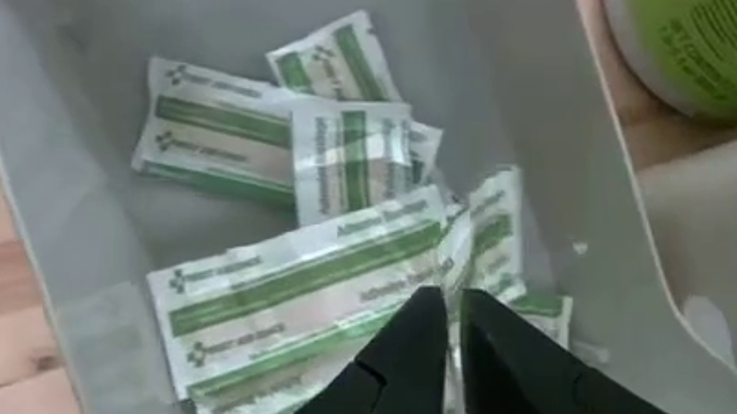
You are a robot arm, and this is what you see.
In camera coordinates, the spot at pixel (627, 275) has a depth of 165mm.
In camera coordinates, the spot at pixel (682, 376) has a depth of 153mm.
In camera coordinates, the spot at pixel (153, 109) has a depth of 180mm.
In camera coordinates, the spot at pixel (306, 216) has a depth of 167mm.
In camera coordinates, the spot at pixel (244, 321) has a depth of 159mm.
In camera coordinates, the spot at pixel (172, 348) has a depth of 157mm.
